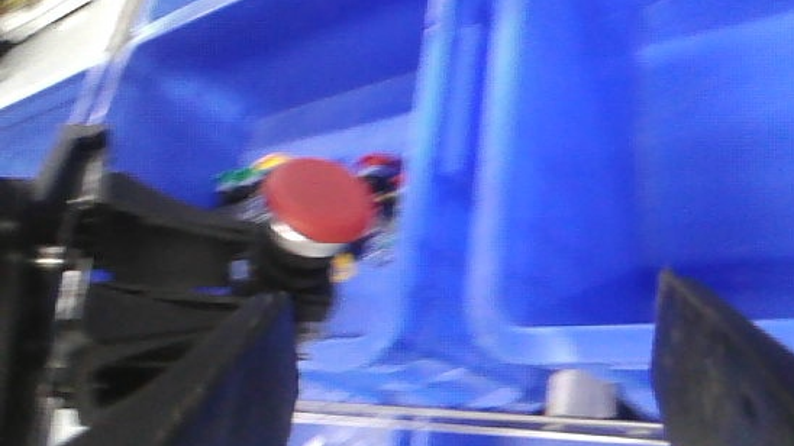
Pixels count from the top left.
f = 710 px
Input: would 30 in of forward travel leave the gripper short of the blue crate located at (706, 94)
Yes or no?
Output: No.
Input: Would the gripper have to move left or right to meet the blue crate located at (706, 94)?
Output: right
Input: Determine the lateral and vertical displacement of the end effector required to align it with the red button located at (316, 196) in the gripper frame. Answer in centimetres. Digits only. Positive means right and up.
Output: -5.1, -2.9
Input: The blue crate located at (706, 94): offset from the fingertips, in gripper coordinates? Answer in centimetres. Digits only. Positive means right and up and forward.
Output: 16.5, -7.2, 37.8
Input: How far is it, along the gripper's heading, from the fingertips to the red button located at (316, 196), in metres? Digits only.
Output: 0.118
